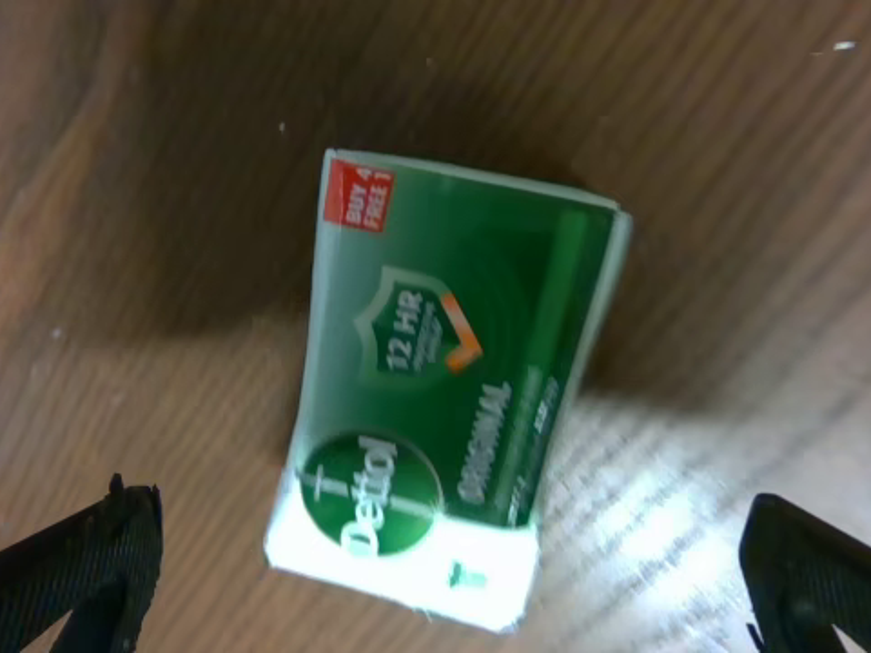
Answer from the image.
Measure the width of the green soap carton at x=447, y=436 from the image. 1.9 in
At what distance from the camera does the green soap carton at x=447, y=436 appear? 4.1 in
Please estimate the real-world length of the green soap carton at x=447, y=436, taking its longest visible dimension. 3.3 in
